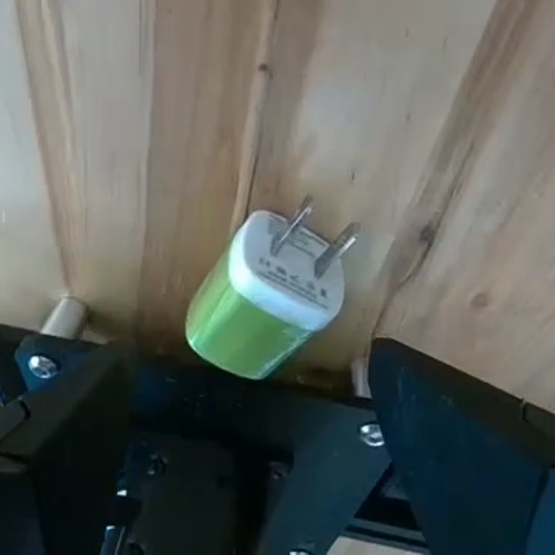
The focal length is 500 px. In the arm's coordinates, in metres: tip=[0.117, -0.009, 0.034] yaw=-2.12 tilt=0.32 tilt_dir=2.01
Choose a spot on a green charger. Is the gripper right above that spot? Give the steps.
Green charger: at (264, 298)
Spot straight below the gripper: (259, 324)
Error right in the picture ≈ 0.001 m
Error up in the picture ≈ 0.008 m
Picture right, in the arm's axes = (cos(yaw), sin(yaw)) = (cos(-2.12), sin(-2.12)) = (-0.522, -0.853)
Picture up, in the arm's axes = (-sin(yaw), cos(yaw)) = (0.853, -0.522)
Move = error right × picture right + error up × picture up = 0.001 × (-0.522, -0.853) + 0.008 × (0.853, -0.522) = (0.006, -0.005) m
New position = tip + move = (0.117, -0.009) + (0.006, -0.005) = (0.123, -0.014) m
Distance to move = √(0.006² + (-0.005)²) = 0.008 m
Lined up (within 0.02 m)? 0.008 < 0.02, so yes
